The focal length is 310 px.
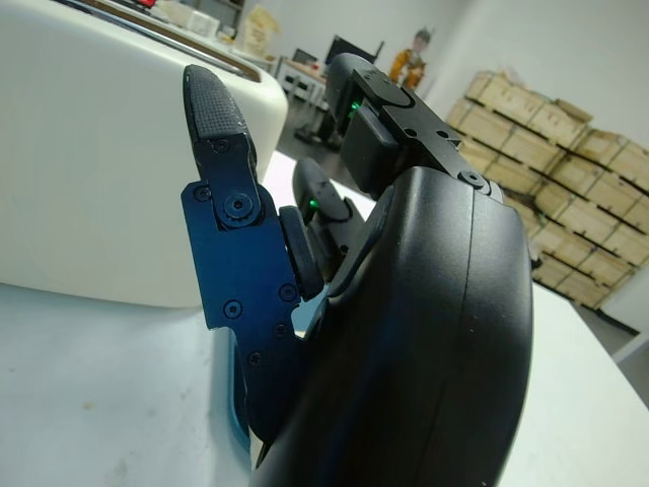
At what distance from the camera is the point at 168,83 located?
0.479ft

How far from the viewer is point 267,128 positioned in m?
0.17

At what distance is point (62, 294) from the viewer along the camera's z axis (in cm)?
20.6

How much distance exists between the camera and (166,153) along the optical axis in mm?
166
